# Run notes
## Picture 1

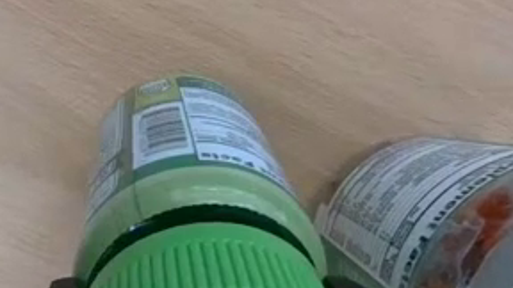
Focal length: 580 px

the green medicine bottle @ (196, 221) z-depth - 9.3 centimeters.
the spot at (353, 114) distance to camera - 19.0 centimeters.
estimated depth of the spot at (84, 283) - 9.7 centimeters.
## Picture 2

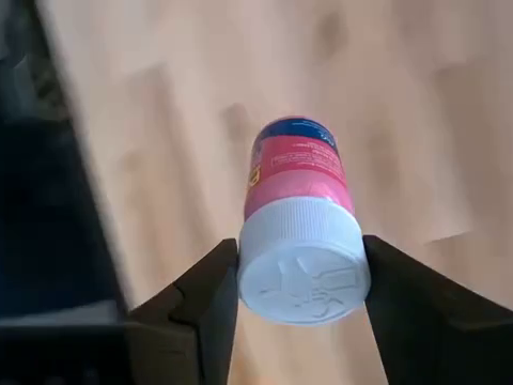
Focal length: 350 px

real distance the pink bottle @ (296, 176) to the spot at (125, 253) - 28.3 centimeters.
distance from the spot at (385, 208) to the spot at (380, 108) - 8.9 centimeters.
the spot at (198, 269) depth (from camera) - 8.3 centimeters.
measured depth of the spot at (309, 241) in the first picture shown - 10.0 centimeters.
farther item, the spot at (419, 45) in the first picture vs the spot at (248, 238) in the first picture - The spot at (419, 45) in the first picture.
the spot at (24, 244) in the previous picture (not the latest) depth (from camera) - 17.9 centimeters.
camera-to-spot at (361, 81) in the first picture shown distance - 18.9 centimeters.
